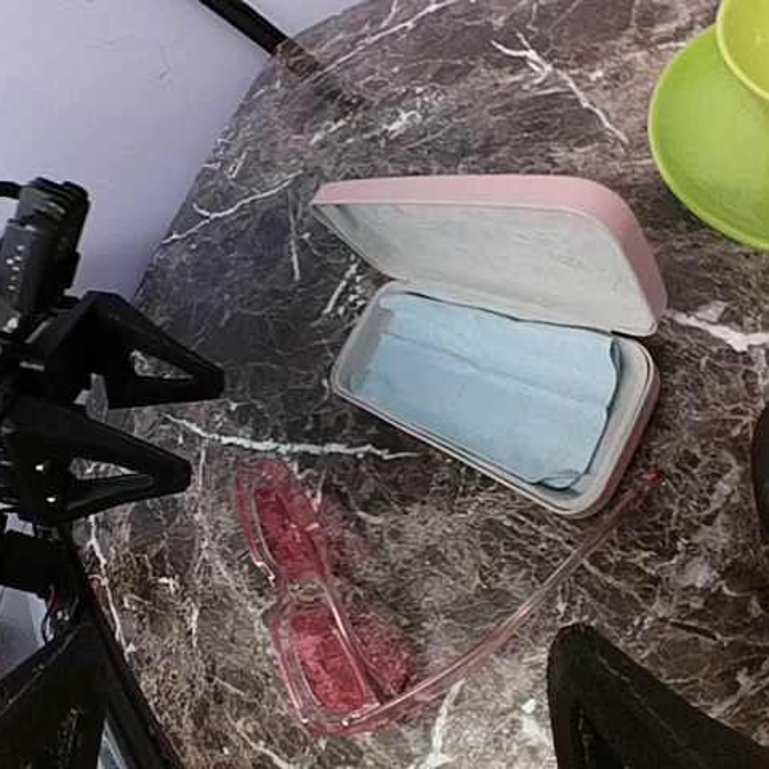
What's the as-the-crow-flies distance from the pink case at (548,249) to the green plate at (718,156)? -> Close to 10 centimeters.
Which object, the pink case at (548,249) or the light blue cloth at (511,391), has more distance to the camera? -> I think the light blue cloth.
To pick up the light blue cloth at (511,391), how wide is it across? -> Looks like 6 centimeters.
